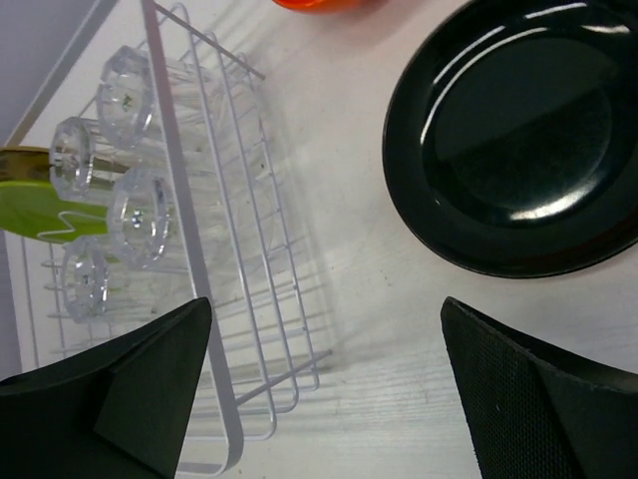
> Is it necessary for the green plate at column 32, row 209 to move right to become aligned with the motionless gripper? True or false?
True
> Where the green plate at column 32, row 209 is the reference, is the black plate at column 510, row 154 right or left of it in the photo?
Right
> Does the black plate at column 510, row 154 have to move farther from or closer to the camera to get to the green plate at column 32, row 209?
Farther
